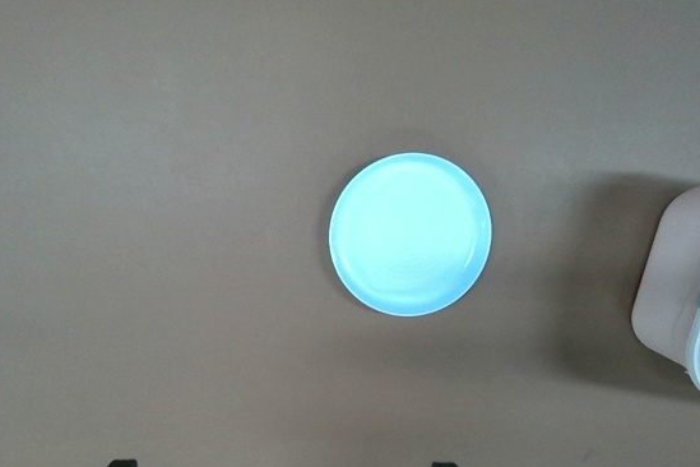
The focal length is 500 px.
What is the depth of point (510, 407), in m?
0.623
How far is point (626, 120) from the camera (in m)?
0.556
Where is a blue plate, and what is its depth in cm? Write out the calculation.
Position in the image: (411, 226)
Edge pixels: (352, 292), (468, 176)
Apparent size = √((468 - 352)² + (292 - 176)²) = 164 px
Physical size ≈ 18.5 cm
Distance = focal length · physical size / apparent size = 500 · 18.5 / 164 = 56.4 cm
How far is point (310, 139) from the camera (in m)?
0.562
